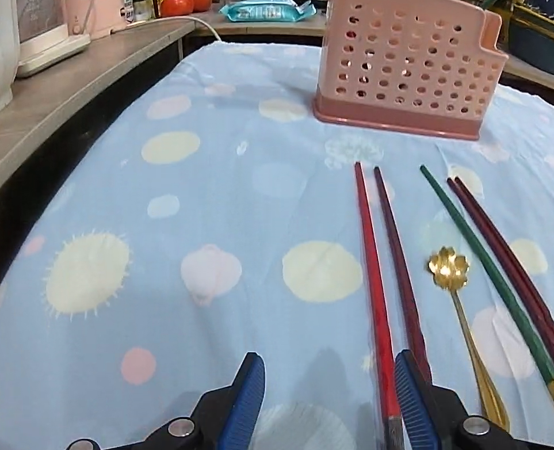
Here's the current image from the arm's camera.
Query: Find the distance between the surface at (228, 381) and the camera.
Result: 151 mm
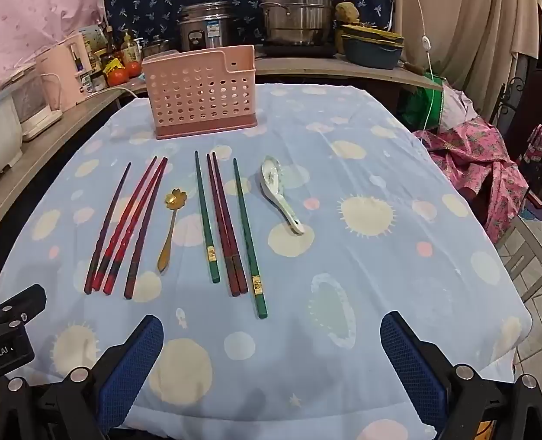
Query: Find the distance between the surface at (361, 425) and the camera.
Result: 142 mm
